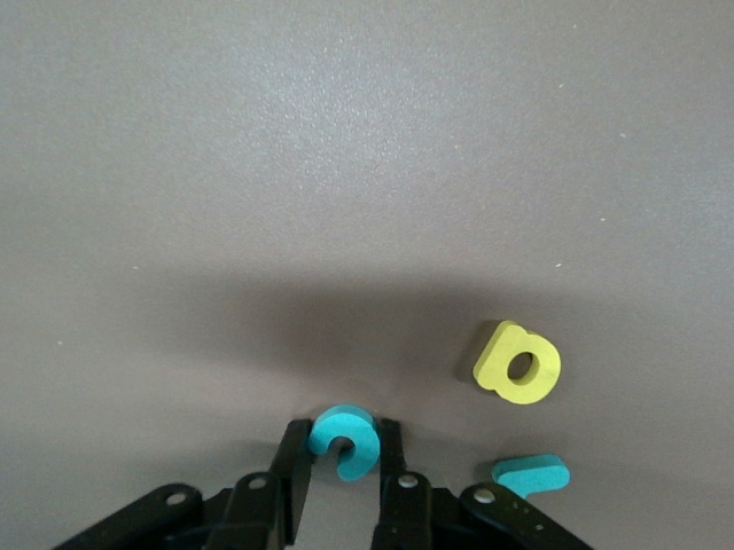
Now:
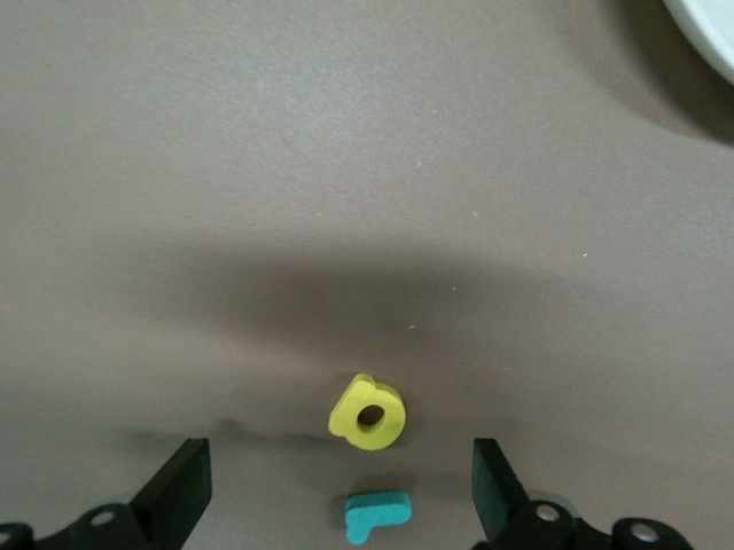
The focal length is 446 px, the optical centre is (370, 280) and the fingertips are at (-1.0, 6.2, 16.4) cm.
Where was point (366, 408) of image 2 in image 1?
[517, 356]
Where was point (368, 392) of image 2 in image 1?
[519, 338]
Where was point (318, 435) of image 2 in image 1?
[460, 394]
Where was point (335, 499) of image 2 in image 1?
[479, 466]
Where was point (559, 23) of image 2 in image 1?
out of view
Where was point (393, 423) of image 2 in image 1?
[548, 371]
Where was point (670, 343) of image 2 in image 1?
out of view
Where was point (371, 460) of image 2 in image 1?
[520, 419]
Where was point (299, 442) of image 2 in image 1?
[438, 405]
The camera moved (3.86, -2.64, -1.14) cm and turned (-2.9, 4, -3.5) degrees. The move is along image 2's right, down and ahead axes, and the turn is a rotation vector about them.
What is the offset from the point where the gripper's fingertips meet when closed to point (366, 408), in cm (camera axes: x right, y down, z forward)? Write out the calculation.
In image 1: (517, 356)
Lens distortion: small
With the camera's turn undone = (517, 356) rotated by (2.9, -4, 3.5) degrees = (478, 339)
Disparity in x = 478 - 366 = 112 px
Pixels from centre = 478 - 370 = 108 px
Depth = (focal length * move right - pixels from centre * move ahead) / disparity = (446 * 3.86 - 108 * (-1.14)) / 112 = (1721.56 - (-123.12)) / 112 = 1844.68 / 112 = 16.5 cm
Right of the camera = (x - centre x) * depth / focal length = (366 - 370) * 16.5 / 446 = -0.1 cm
Down from the camera = (y - centre y) * depth / focal length = (408 - 280) * 16.5 / 446 = 4.7 cm
Offset = (right, down, depth) - fingertips = (-0.1, 4.7, 16.5) - (-1.0, 6.2, 16.4) = (0.9, -1.5, 0.1) cm
Between the fingers? maybe
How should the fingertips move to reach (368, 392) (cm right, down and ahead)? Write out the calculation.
In image 1: (519, 338)
Lens distortion: small
With the camera's turn undone = (519, 338) rotated by (2.9, -4, 3.5) degrees = (481, 322)
Disparity in x = 481 - 368 = 113 px
Pixels from centre = 481 - 370 = 111 px
Depth = (focal length * move right - pixels from centre * move ahead) / disparity = (446 * 3.86 - 111 * (-1.14)) / 113 = (1721.56 - (-126.54)) / 113 = 1848.1 / 113 = 16.4 cm
Right of the camera = (x - centre x) * depth / focal length = (368 - 370) * 16.4 / 446 = -0.1 cm
Down from the camera = (y - centre y) * depth / focal length = (392 - 280) * 16.4 / 446 = 4.1 cm
Offset = (right, down, depth) - fingertips = (-0.1, 4.1, 16.4) - (-1.0, 6.2, 16.4) = (0.9, -2.1, 0.0) cm
Between the fingers? no
